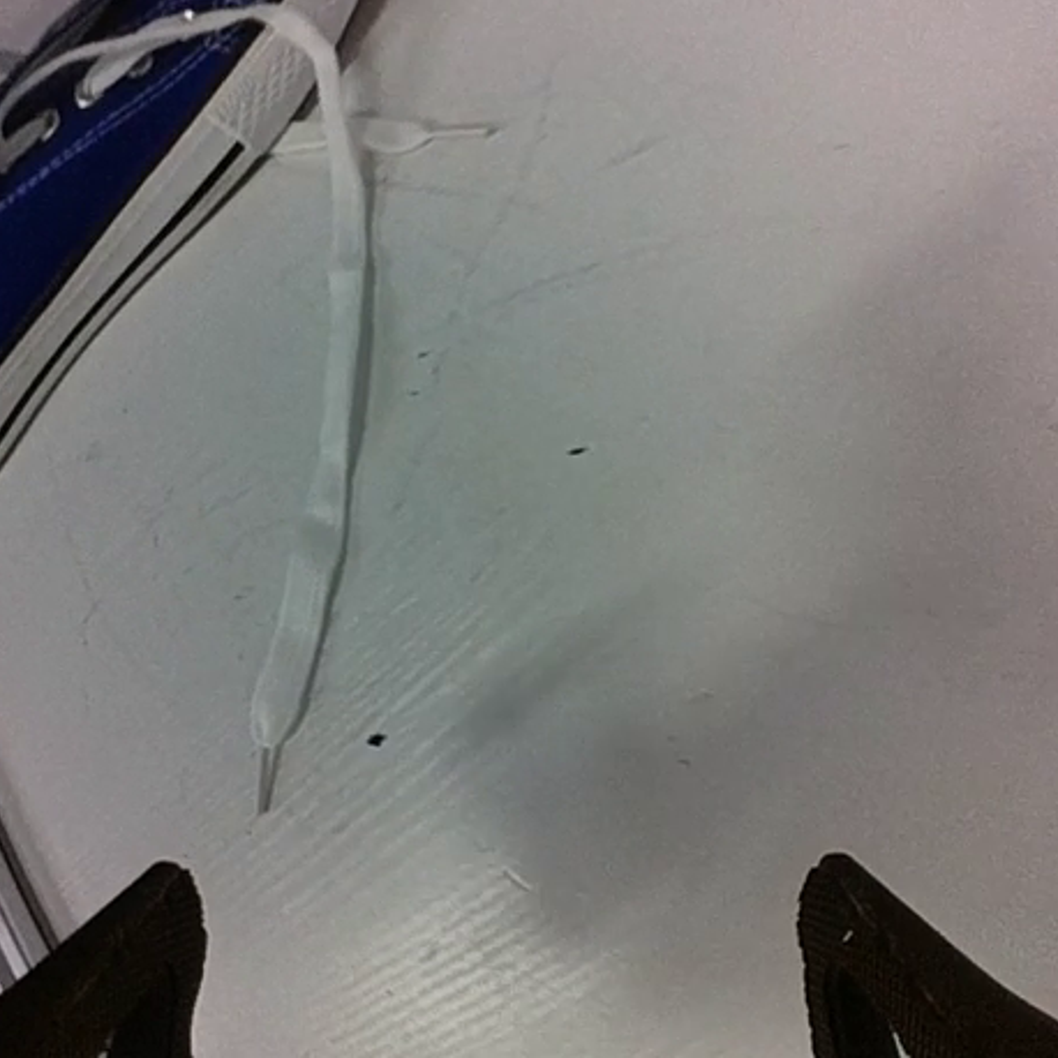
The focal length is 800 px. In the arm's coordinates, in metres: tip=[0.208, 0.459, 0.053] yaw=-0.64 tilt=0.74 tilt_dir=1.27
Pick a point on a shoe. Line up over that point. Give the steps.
Shoe: pixel (174, 77)
Spot straight below the gripper: (600, 827)
Gap right in the image ≈ -0.102 m
Gap up in the image ≈ 0.186 m
Image right, in the arm's axes = (cos(yaw), sin(yaw)) = (cos(-0.64), sin(-0.64)) = (0.802, -0.597)
Image up, in the arm's axes = (-sin(yaw), cos(yaw)) = (0.597, 0.802)
Move = gap right · image right + gap up · image up = -0.102 · (0.802, -0.597) + 0.186 · (0.597, 0.802) = (0.029, 0.210) m
Target = tip + move = (0.208, 0.459) + (0.029, 0.210) = (0.237, 0.669) m
Length of the move = √(0.029² + 0.210²) = 0.212 m
Lined up already (within 0.02 m)? 0.212 ≥ 0.02, so no
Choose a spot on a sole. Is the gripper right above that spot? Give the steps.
Sole: pixel (266, 88)
Spot straight below the gripper: (600, 827)
Gap right in the image ≈ -0.081 m
Gap up in the image ≈ 0.186 m
Image right, in the arm's axes = (cos(yaw), sin(yaw)) = (cos(-0.64), sin(-0.64)) = (0.802, -0.597)
Image up, in the arm's axes = (-sin(yaw), cos(yaw)) = (0.597, 0.802)
Move = gap right · image right + gap up · image up = -0.081 · (0.802, -0.597) + 0.186 · (0.597, 0.802) = (0.046, 0.198) m
Target = tip + move = (0.208, 0.459) + (0.046, 0.198) = (0.254, 0.657) m
Length of the move = √(0.046² + 0.198²) = 0.203 m
Lined up (within 0.02 m)? 0.203 ≥ 0.02, so no
